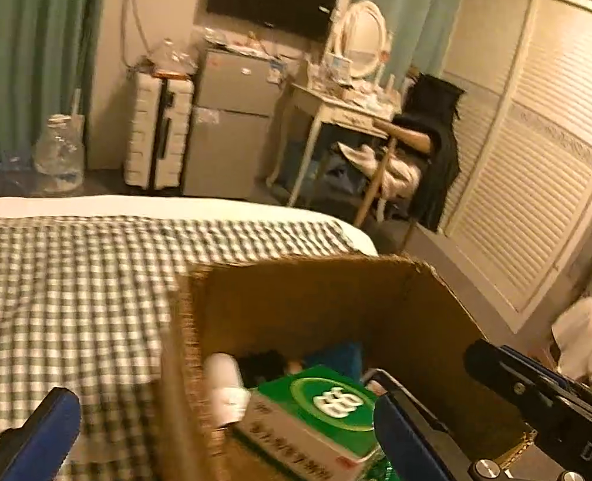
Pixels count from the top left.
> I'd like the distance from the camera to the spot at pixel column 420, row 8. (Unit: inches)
80.3 inches.
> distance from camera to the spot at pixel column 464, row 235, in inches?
88.7 inches.
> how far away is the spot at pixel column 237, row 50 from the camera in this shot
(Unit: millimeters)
1583 millimeters.
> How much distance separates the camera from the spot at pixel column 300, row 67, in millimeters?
1993 millimeters.
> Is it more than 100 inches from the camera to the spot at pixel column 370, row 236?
Nope.
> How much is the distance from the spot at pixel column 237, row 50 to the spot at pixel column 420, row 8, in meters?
1.436 meters.
